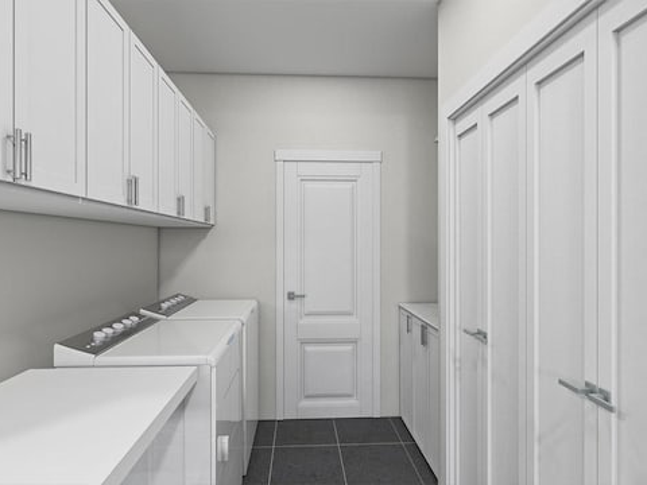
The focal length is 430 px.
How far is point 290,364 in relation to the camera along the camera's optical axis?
3267 millimetres

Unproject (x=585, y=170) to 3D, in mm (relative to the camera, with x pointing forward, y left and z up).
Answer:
(1115, -674, 186)

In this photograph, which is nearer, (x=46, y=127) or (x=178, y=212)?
(x=46, y=127)

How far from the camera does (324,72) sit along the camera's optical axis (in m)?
3.19

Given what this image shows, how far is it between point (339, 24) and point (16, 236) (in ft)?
6.54

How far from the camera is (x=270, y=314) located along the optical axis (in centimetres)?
326

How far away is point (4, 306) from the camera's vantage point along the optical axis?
1.45 m

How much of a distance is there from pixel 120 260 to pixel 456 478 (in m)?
2.13

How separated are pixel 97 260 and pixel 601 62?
2.20 metres

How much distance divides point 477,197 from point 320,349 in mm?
1912

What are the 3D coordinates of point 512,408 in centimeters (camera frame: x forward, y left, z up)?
(152, -66, -58)

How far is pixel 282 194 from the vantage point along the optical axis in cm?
324

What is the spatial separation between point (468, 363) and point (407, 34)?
1.95 metres

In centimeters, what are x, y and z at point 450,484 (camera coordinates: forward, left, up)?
(209, -62, -117)

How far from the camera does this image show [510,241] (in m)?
1.54

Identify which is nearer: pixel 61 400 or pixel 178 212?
pixel 61 400

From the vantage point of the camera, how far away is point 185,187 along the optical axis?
2.39m

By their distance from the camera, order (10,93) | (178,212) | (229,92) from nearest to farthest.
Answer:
(10,93), (178,212), (229,92)

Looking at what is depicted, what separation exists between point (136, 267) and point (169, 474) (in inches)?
64.0

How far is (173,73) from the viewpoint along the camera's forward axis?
10.5ft

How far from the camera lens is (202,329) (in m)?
2.00

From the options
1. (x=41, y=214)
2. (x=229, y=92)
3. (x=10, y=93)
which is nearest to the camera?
(x=10, y=93)
